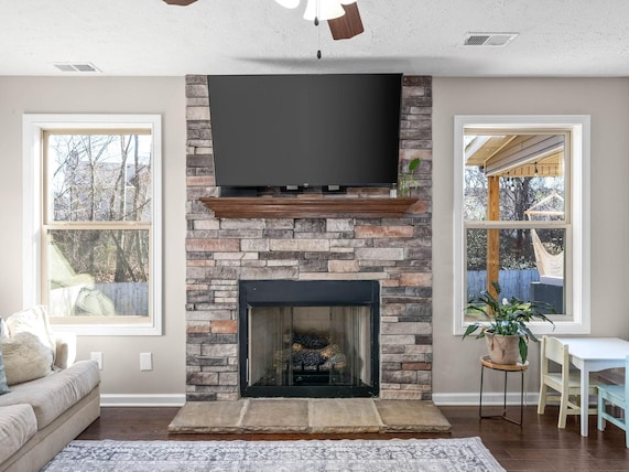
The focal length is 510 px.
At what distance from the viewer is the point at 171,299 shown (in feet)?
13.0

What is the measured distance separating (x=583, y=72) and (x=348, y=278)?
2335 millimetres

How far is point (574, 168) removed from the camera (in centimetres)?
407

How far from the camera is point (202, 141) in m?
3.89

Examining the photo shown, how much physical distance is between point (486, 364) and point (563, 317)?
985mm

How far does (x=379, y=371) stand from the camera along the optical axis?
393 centimetres

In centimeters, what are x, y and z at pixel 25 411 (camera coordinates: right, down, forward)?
(-151, 92, 266)

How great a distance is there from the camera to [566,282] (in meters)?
4.14

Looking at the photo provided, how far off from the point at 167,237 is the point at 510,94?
9.42ft

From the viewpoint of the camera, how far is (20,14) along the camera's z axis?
2.82 metres

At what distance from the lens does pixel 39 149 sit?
157 inches

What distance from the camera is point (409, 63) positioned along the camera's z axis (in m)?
3.65

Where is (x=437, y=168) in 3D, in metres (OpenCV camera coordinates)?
(0.95, -0.52, 3.97)

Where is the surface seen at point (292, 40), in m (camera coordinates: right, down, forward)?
(-0.14, -1.23, 3.23)

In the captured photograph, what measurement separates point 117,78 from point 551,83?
3.35 metres

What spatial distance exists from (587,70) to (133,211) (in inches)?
142

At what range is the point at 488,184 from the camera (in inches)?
163

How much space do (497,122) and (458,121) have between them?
0.30m

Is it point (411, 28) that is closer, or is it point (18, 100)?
point (411, 28)

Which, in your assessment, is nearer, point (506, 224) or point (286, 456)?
point (286, 456)

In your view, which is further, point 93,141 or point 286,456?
point 93,141
